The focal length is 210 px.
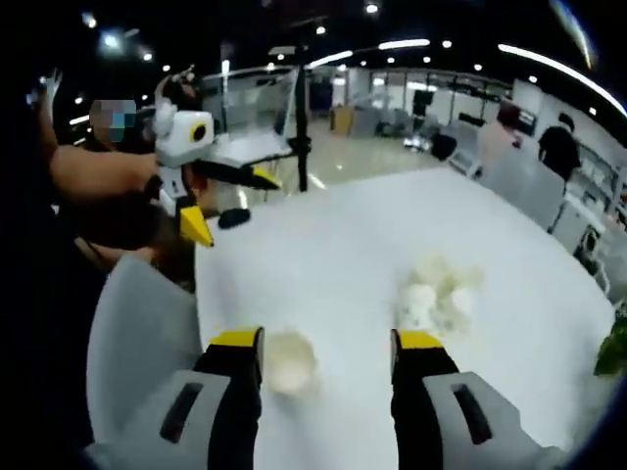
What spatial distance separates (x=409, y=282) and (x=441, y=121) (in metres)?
5.692

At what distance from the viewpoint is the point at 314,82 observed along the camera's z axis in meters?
4.679

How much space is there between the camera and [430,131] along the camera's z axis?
13.359 feet

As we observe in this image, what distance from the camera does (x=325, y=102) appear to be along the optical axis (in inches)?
194.86

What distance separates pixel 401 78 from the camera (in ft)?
12.706

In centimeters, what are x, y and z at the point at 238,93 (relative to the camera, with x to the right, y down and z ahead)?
(-237.6, -402.0, 438.2)

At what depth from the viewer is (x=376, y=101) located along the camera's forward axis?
4.522 meters

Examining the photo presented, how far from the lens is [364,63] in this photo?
13.063ft

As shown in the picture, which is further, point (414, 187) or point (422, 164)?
point (422, 164)

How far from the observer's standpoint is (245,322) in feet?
1.024

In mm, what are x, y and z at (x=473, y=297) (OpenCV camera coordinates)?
(225, 89, 244)

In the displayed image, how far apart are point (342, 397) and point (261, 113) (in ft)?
20.790

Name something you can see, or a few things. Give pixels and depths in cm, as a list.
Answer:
- cup (290, 360): 18.7 cm

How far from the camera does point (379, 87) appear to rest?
4274mm

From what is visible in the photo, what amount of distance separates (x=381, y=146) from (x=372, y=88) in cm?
188.4

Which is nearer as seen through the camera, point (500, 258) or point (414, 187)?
point (500, 258)

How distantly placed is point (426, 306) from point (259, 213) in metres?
0.491

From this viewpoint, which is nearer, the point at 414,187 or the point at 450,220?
the point at 450,220
